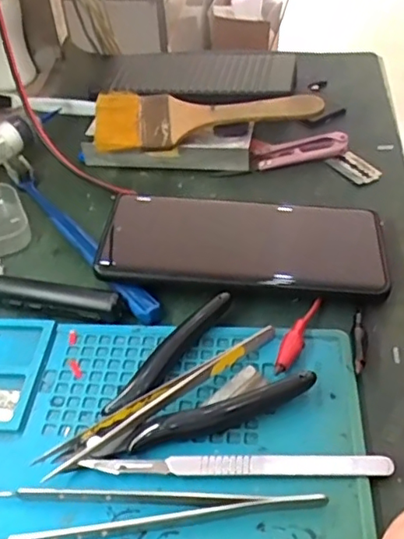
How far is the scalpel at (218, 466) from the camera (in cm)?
25.8
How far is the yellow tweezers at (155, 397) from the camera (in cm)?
28.3
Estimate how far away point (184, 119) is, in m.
0.421
